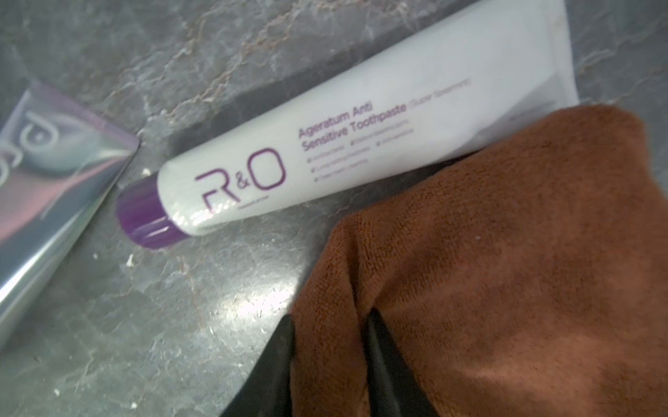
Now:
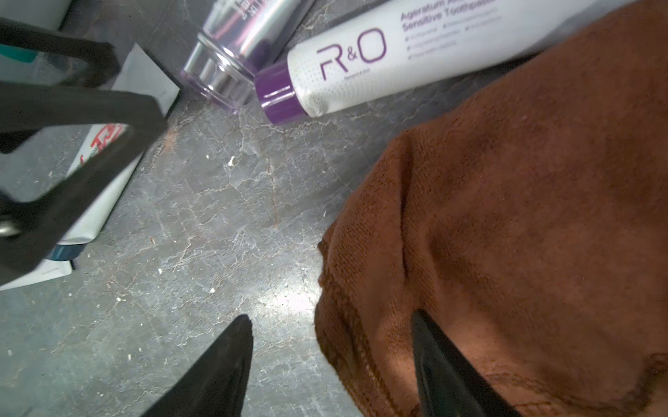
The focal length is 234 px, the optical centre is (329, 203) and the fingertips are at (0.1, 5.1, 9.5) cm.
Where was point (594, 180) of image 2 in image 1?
[538, 291]
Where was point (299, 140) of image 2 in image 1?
[216, 234]
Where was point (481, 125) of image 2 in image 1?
[432, 235]
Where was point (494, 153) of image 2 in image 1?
[448, 271]
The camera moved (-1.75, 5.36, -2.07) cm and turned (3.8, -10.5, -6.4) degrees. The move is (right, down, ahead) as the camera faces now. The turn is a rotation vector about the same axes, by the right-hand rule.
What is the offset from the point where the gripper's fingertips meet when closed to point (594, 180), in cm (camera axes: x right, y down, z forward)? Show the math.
Same point in image 1: (538, 291)
Lens distortion: small
With the camera's turn undone = (538, 291) rotated by (-3.8, 10.5, 6.4) degrees = (625, 363)
Disparity in y = 363 - 180 = 183 px
Pixels from centre = 363 - 203 = 160 px
Depth = (focal length × move down - pixels from centre × move ahead) / disparity = (234 × 5.36 - 160 × (-2.07)) / 183 = (1254.24 - (-331.2)) / 183 = 1585.44 / 183 = 8.7 cm
Right of the camera = (x - centre x) × depth / focal length = (594 - 329) × 8.7 / 234 = 9.9 cm
Down from the camera = (y - centre y) × depth / focal length = (180 - 203) × 8.7 / 234 = -0.9 cm
Offset = (right, down, depth) - fingertips = (9.9, -0.9, 8.7) - (0.1, 5.1, 9.5) = (9.8, -6.0, -0.8) cm
If I closed now, would that point be between the fingertips? no
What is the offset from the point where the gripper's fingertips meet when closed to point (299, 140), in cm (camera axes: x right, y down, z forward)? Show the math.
Same point in image 1: (216, 234)
Lens distortion: small
With the camera's turn undone = (216, 234) rotated by (-3.8, 10.5, 6.4) degrees = (261, 237)
Disparity in y = 237 - 140 = 97 px
Pixels from centre = 237 - 203 = 34 px
Depth = (focal length × move down - pixels from centre × move ahead) / disparity = (234 × 5.36 - 34 × (-2.07)) / 97 = (1254.24 - (-70.38)) / 97 = 1324.62 / 97 = 13.7 cm
Right of the camera ≈ -1.7 cm
Down from the camera ≈ -3.4 cm
Offset = (right, down, depth) - fingertips = (-1.7, -3.4, 13.7) - (0.1, 5.1, 9.5) = (-1.8, -8.5, 4.2) cm
If I closed now, would that point be between the fingertips? no
